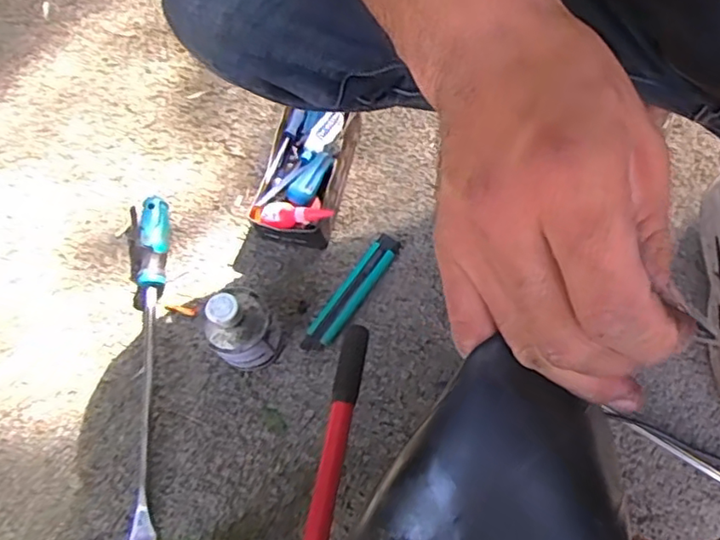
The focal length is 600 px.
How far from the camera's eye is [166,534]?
589mm

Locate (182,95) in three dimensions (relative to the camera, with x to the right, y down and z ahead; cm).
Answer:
(-21.9, -22.0, 80.1)

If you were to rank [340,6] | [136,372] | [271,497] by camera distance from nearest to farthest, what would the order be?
[340,6]
[271,497]
[136,372]

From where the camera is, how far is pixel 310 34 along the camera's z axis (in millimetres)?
399

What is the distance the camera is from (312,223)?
2.186 ft

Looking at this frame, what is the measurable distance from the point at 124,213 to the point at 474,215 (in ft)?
2.04

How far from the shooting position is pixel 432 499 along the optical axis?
0.686 feet

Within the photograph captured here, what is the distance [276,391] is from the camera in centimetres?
63.6

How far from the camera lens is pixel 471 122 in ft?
0.68

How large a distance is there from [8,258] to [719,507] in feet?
2.62

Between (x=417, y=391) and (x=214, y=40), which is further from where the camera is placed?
(x=417, y=391)

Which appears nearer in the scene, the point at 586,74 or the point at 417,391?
the point at 586,74

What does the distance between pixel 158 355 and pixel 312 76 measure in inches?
14.50

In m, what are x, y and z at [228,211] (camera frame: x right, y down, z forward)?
(-0.148, -0.068, 0.724)

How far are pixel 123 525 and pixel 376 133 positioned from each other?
0.50m

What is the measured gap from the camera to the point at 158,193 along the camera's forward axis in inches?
28.98

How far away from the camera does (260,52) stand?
409 mm

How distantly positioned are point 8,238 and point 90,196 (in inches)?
3.76

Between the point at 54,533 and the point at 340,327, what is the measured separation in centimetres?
32.3

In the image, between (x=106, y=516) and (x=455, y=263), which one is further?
(x=106, y=516)

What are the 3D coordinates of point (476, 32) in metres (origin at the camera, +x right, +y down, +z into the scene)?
(0.043, -0.087, 0.218)

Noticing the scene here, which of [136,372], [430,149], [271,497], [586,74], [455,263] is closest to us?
[586,74]

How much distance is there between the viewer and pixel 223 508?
0.59 meters
